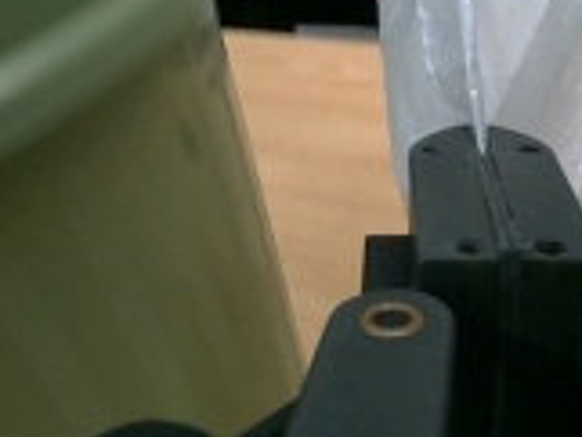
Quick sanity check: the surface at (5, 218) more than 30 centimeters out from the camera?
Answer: no
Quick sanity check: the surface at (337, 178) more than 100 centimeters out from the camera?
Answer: no
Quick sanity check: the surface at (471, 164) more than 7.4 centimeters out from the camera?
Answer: yes
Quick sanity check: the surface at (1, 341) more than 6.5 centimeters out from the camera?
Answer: yes
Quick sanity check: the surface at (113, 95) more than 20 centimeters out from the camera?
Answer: no
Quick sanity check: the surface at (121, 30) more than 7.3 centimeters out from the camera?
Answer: yes
